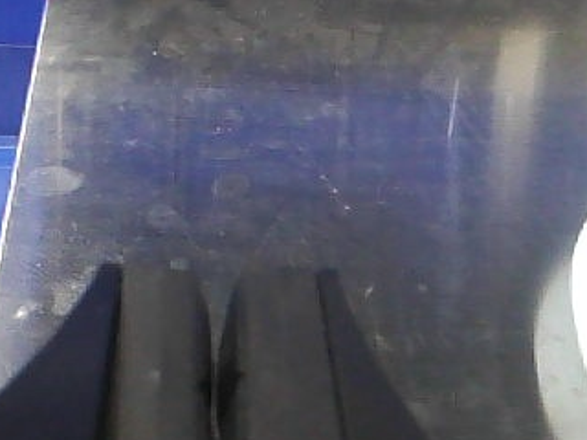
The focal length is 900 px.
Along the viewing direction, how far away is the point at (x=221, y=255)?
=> 0.358 meters.
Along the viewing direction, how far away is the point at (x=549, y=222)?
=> 0.392 meters.
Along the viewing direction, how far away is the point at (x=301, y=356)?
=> 0.099 meters.
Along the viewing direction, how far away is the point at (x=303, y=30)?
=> 0.452 meters.
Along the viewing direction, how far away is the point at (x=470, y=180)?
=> 0.401 meters.
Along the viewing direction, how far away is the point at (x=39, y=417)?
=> 0.084 meters.
